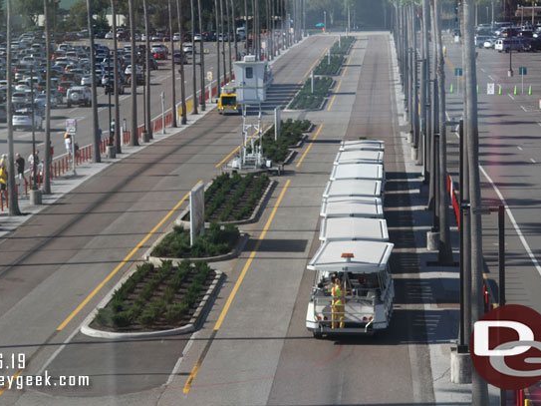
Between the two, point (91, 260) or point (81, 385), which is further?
point (91, 260)

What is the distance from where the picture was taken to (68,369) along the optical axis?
26397 mm

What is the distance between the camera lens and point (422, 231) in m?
44.4

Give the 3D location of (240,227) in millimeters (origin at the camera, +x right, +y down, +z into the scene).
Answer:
(-1288, 1073, 45241)

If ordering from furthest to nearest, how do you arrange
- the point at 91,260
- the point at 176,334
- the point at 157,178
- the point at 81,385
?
the point at 157,178 → the point at 91,260 → the point at 176,334 → the point at 81,385

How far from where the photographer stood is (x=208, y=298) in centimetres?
3314

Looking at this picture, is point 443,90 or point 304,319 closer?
point 304,319

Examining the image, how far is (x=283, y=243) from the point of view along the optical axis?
42.2 meters

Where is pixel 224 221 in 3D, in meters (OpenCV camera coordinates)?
(-2.00, 0.83, 45.80)

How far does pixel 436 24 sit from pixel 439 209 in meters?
12.1

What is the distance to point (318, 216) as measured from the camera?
4793cm

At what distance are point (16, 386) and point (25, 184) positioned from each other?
3395cm

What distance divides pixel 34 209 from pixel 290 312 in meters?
22.2

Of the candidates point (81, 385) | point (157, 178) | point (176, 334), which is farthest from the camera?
point (157, 178)

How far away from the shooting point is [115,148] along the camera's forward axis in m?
68.9

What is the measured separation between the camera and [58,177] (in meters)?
61.1

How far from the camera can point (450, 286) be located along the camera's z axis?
3499cm

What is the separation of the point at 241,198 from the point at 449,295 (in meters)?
20.4

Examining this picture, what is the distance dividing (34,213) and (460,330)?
28.8 metres

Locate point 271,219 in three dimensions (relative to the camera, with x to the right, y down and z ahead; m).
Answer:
(0.04, 0.76, 47.19)

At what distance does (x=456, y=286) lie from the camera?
35.1 metres

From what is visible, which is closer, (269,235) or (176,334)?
(176,334)

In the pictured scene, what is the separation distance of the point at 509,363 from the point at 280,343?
32.4ft
